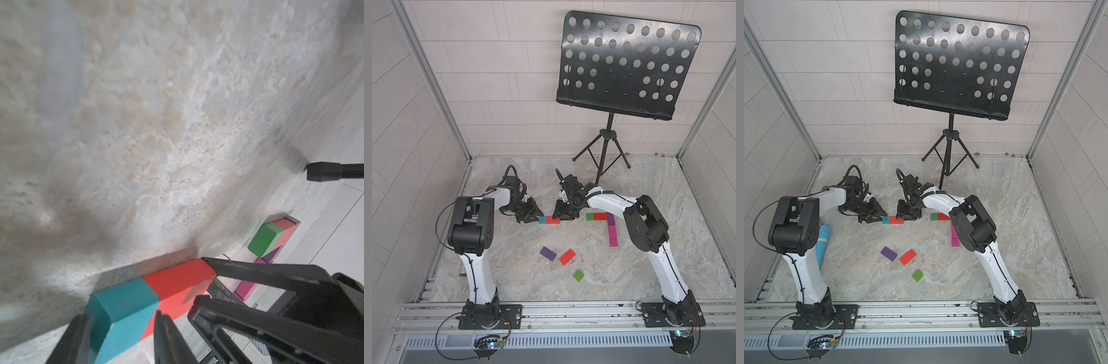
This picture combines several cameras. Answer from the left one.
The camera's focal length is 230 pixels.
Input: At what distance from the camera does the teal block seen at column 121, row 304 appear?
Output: 91 mm
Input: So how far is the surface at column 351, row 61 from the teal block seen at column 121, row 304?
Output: 207 mm
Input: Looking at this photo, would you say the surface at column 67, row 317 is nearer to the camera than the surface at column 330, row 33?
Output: yes
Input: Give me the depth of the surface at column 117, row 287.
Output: 97 mm
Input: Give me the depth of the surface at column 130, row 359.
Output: 165 mm
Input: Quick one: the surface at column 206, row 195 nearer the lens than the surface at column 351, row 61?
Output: yes
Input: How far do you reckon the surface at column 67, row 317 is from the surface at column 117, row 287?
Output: 23 mm
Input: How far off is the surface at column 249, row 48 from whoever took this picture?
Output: 91 mm
